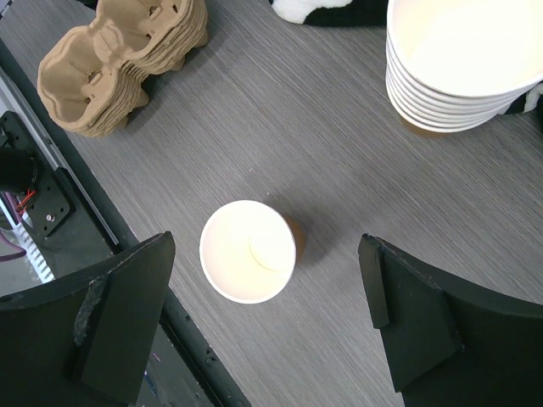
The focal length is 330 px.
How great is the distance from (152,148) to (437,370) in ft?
1.340

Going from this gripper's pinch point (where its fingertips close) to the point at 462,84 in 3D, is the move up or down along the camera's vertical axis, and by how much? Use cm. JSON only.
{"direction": "up", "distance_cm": 7.5}

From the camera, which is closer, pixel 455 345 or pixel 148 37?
pixel 455 345

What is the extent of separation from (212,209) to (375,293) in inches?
11.25

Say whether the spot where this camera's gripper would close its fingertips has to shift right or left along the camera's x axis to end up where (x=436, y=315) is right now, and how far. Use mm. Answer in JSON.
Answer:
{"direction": "right", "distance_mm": 45}

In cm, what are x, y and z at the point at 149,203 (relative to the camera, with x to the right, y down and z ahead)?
(-15.7, 0.1, 42.4)

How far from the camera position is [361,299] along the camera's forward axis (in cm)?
34.1

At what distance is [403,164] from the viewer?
13.05 inches

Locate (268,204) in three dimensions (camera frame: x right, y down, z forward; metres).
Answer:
(-0.005, 0.002, 0.374)

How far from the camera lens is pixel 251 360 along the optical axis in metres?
0.376

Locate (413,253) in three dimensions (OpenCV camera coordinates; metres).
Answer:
(0.139, 0.049, 0.327)

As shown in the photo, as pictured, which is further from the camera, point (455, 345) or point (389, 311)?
point (389, 311)

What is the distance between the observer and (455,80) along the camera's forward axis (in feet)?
0.519

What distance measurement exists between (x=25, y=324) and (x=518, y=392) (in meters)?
0.093

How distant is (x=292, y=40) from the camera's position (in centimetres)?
37.0

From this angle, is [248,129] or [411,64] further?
[248,129]

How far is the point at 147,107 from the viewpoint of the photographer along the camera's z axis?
16.86 inches

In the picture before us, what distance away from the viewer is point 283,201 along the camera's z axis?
1.210ft

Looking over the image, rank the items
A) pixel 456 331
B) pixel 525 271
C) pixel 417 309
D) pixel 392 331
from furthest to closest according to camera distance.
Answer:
pixel 525 271 → pixel 392 331 → pixel 417 309 → pixel 456 331

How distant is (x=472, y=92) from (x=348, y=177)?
194 mm

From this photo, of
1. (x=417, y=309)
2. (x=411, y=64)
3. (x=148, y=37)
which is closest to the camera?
(x=417, y=309)

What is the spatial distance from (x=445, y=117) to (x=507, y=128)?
146 mm

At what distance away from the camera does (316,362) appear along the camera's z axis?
0.354 meters

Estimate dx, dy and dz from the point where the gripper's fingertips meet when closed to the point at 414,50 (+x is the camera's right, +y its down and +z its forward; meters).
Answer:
(0.073, -0.094, 0.015)

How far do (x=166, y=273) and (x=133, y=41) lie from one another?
0.321 metres

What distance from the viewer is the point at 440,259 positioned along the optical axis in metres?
0.319

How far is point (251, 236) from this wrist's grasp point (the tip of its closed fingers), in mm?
221
